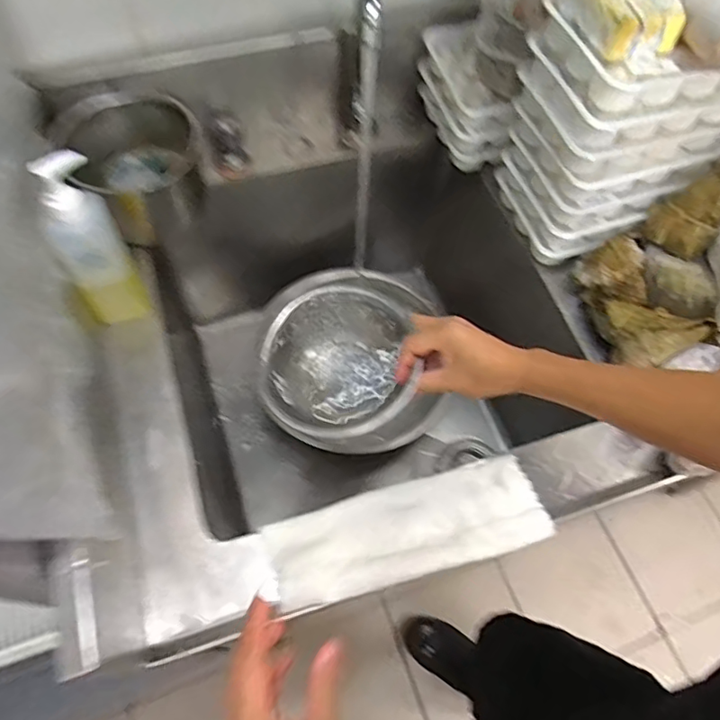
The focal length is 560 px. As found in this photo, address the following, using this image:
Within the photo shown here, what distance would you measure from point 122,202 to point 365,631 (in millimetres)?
1070

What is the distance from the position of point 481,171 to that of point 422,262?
12.69 inches

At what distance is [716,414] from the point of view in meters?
0.452

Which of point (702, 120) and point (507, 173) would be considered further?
point (507, 173)

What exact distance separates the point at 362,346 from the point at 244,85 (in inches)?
19.05

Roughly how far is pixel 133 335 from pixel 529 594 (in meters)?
1.155

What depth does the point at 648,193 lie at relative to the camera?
706 millimetres

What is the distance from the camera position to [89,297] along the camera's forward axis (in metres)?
0.691

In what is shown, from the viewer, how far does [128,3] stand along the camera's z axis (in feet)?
2.293

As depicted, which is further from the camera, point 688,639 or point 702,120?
point 688,639

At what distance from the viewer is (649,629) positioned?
1.342 m

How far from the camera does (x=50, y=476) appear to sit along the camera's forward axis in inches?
17.40

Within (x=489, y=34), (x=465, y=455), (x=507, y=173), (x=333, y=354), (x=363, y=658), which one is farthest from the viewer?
(x=363, y=658)

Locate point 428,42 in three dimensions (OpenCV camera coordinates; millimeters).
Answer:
(99, -457, 806)

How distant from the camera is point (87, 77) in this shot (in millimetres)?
715

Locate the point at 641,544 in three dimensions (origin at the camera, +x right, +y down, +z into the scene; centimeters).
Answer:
(71.0, 46.4, 141.0)

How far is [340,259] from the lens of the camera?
1.068 meters

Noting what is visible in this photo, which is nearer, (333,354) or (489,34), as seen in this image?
(333,354)

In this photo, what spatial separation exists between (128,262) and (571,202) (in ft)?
1.772

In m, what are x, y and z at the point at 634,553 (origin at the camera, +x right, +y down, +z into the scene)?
(0.690, 0.487, 1.403)

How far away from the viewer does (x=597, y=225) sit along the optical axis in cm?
72.0

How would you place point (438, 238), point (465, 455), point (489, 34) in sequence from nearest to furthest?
point (489, 34) → point (465, 455) → point (438, 238)

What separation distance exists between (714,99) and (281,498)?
33.00 inches
